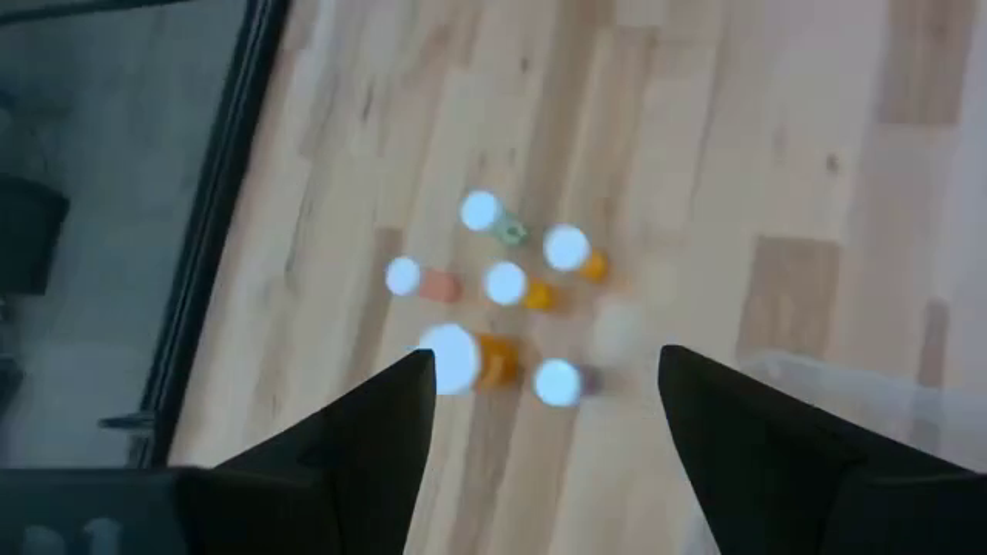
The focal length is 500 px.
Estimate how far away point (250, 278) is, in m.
0.498
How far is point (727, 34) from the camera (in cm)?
33.8
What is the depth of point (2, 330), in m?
2.354
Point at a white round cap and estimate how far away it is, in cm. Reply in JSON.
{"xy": [448, 338], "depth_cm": 31.8}
